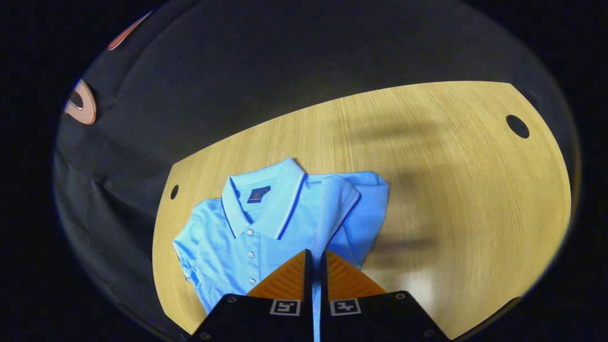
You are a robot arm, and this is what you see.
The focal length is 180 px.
From this vantage point, how far off is the light blue polo shirt at (267, 231)? -> 21.7 cm
What's the straight distance from the light blue polo shirt at (267, 231) over to the wooden table at (454, 192)? -> 23.7 cm
Distance of the wooden table at (454, 192) from the lens? -> 14.1 cm
